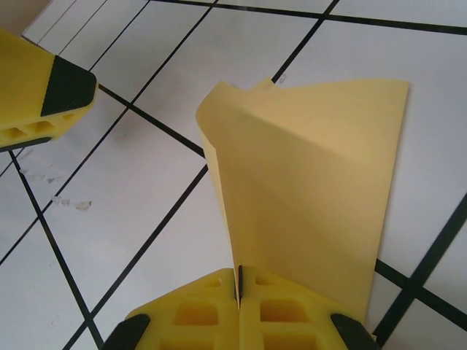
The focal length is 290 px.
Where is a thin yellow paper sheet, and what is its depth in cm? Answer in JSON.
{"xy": [300, 157], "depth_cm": 12.4}
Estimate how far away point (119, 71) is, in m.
0.244
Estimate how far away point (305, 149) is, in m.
0.125
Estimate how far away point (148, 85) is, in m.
0.211
